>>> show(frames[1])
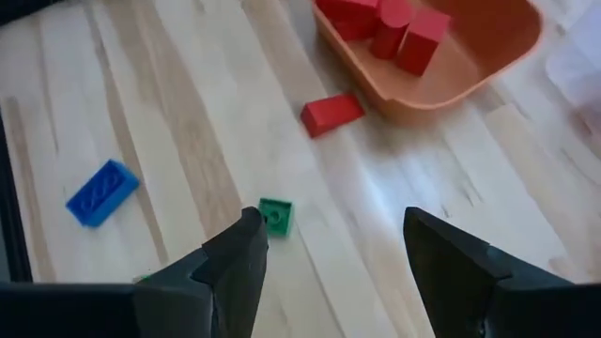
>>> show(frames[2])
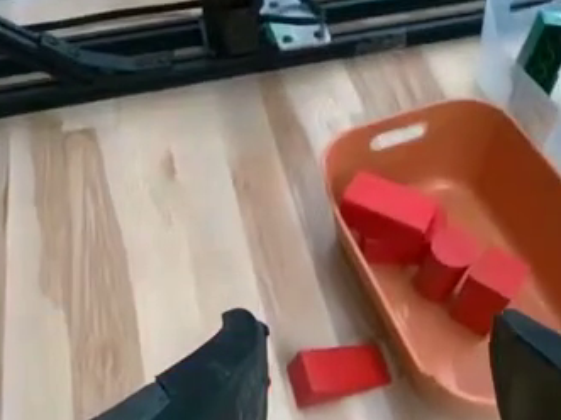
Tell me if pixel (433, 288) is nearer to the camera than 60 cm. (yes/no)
yes
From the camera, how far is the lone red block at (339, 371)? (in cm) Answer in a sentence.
The depth is 35 cm.
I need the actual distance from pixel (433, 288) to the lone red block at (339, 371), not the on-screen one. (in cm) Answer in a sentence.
It comes to 9 cm.
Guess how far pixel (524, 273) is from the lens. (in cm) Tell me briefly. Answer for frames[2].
Estimated at 33 cm.
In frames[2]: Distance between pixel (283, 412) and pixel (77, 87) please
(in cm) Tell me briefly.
Straight line: 34 cm.
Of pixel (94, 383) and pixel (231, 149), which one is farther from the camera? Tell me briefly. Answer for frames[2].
Farther: pixel (231, 149)
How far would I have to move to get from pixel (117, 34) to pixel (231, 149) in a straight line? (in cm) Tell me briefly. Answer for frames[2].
Just about 18 cm.
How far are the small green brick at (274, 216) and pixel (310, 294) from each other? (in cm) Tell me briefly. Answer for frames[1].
Close to 8 cm.
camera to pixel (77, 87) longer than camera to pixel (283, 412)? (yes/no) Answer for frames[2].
yes
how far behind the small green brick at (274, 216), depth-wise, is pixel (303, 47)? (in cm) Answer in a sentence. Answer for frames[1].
I'd say 6 cm.
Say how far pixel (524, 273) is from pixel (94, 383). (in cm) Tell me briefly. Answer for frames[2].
29 cm
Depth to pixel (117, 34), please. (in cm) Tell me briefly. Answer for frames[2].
Somewhere near 55 cm.
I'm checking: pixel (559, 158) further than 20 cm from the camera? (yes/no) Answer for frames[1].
yes
